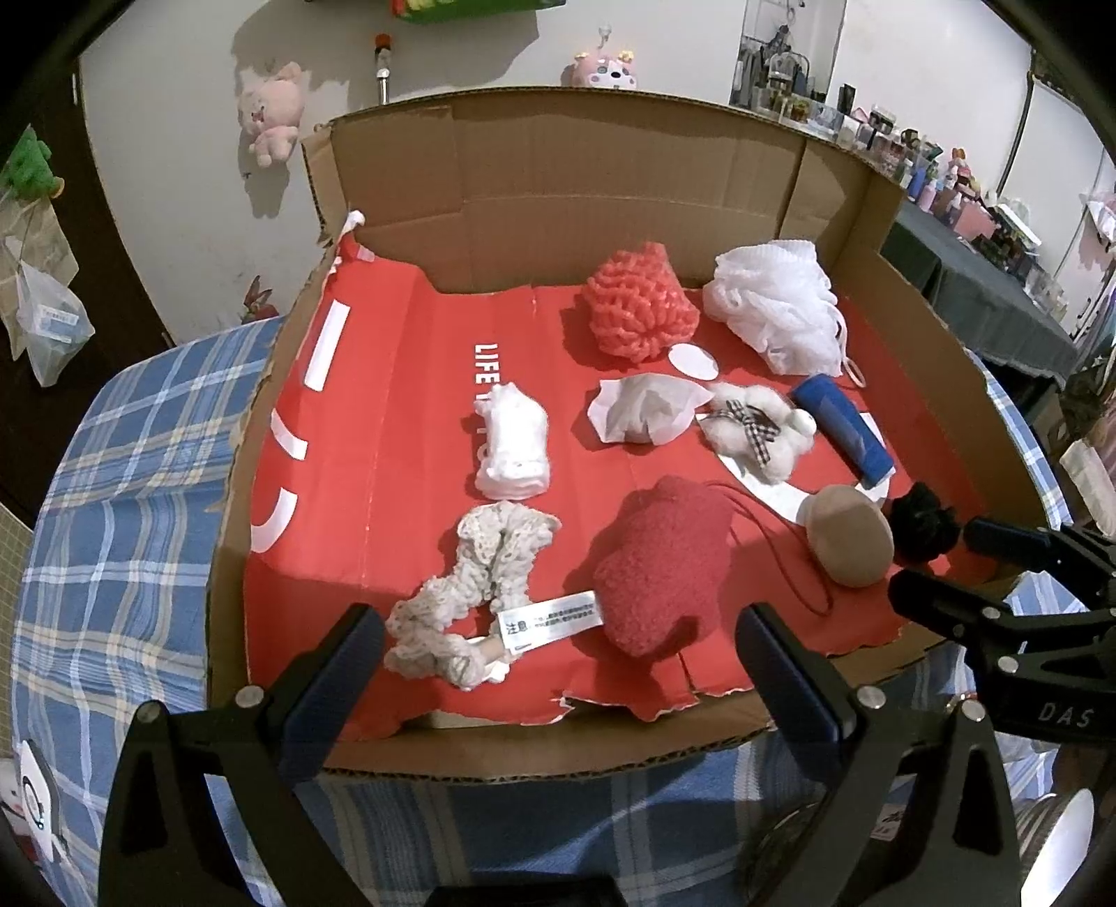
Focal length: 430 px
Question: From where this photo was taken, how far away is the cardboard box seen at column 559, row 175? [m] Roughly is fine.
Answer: Around 0.20m.

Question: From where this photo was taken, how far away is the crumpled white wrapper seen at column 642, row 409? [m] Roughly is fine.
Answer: Around 0.18m.

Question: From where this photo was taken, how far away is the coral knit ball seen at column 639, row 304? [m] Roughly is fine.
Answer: Around 0.19m.

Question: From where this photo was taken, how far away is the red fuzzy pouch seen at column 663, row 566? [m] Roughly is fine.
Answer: Around 0.14m.

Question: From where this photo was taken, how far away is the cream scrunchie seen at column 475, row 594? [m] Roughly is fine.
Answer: Around 0.15m.

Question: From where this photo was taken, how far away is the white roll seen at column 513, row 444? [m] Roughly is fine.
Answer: Around 0.17m.

